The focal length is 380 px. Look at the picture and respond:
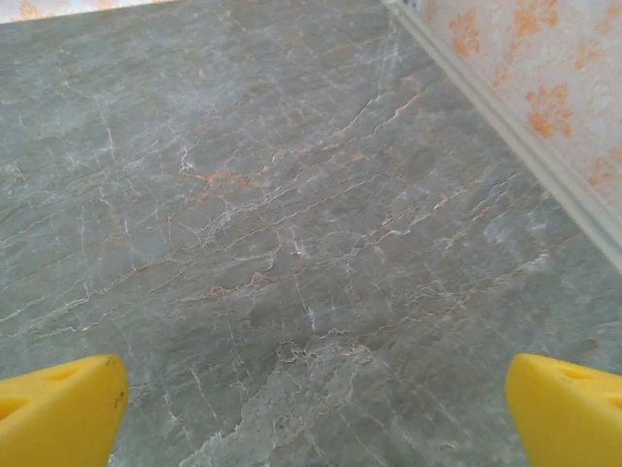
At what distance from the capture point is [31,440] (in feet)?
0.214

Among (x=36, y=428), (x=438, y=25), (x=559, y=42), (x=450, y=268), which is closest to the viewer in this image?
(x=36, y=428)

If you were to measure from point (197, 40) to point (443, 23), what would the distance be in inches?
11.25

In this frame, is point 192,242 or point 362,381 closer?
point 362,381

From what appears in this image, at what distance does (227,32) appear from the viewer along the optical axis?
14.04 inches

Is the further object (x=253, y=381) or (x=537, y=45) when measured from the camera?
(x=537, y=45)

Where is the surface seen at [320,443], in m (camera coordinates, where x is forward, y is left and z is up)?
(0.163, -0.002, -0.092)

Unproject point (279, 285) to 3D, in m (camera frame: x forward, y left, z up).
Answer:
(0.207, 0.019, -0.030)

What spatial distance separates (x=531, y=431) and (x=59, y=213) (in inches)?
10.24

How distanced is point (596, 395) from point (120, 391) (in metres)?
0.103

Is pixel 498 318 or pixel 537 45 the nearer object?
pixel 498 318

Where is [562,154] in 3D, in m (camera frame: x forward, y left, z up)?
(0.334, -0.219, 0.067)

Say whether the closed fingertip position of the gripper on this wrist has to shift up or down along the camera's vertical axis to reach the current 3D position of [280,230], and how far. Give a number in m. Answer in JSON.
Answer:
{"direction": "up", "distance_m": 0.035}

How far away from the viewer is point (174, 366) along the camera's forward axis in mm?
181

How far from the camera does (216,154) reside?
0.865ft

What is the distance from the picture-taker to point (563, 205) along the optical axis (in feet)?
0.787

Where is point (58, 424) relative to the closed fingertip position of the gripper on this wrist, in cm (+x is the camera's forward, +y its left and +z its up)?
(-2.2, 4.9, -0.2)

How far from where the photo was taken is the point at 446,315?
197mm

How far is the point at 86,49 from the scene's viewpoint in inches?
13.35

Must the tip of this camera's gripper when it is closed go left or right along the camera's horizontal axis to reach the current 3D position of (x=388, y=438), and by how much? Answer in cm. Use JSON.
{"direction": "right", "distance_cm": 3.2}

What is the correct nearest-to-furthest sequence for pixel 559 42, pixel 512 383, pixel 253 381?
1. pixel 512 383
2. pixel 253 381
3. pixel 559 42

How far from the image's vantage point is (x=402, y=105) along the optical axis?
0.296m

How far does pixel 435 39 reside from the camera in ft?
1.238

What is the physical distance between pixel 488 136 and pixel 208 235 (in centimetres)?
20.9

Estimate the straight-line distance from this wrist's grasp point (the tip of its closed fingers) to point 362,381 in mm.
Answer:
95

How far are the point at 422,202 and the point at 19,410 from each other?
0.217 meters

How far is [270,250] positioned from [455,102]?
195 mm
